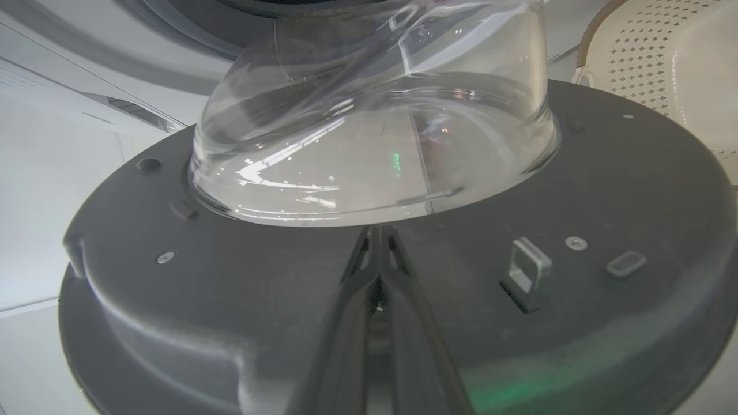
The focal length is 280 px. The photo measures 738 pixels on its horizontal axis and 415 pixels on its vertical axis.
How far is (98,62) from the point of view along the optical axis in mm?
258

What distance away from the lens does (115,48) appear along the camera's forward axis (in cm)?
24.2

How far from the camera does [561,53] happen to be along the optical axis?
430 mm
